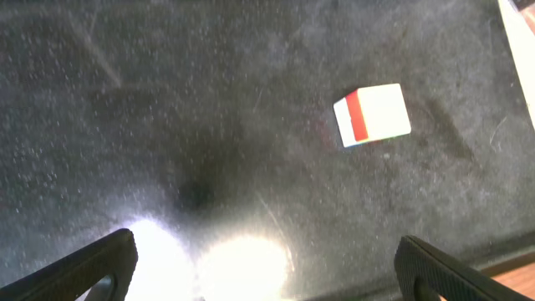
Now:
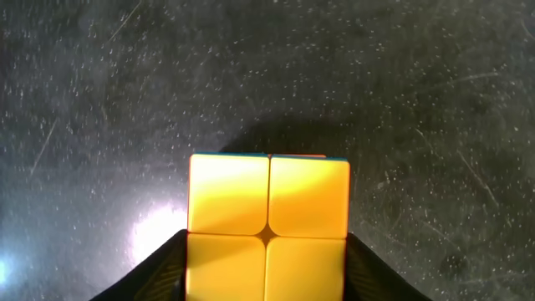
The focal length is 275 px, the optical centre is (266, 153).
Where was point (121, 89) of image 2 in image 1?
[290, 69]
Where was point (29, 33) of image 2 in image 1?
[246, 45]
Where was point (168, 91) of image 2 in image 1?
[309, 69]
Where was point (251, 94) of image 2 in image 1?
[341, 70]
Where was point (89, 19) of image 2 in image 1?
[272, 39]
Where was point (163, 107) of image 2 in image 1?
[308, 76]
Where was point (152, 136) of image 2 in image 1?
[305, 88]
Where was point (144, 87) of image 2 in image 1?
[299, 68]
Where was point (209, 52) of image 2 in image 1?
[323, 53]
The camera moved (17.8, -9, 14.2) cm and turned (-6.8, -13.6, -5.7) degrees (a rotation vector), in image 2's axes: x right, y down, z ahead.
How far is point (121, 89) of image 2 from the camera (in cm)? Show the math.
In image 1: (290, 69)
Lens distortion: small
Corrected for the turn = (290, 69) rotated by (6.8, 13.6, 5.7) degrees = (372, 32)
Shift in x = 372 - 121 = 251 px
Pixels from centre = 372 - 266 = 106 px
Depth = (focal length * move right - pixels from centre * move ahead) / shift = (275 * 17.8 - 106 * 14.2) / 251 = (4895 - 1505.2) / 251 = 3389.8 / 251 = 13.5 cm
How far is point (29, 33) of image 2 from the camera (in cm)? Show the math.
In image 1: (246, 45)
Lens distortion: small
Corrected for the turn = (246, 45) rotated by (6.8, 13.6, 5.7) degrees = (326, 5)
Shift in x = 326 - 29 = 297 px
Pixels from centre = 326 - 266 = 60 px
Depth = (focal length * move right - pixels from centre * move ahead) / shift = (275 * 17.8 - 60 * 14.2) / 297 = (4895 - 852) / 297 = 4043 / 297 = 13.6 cm
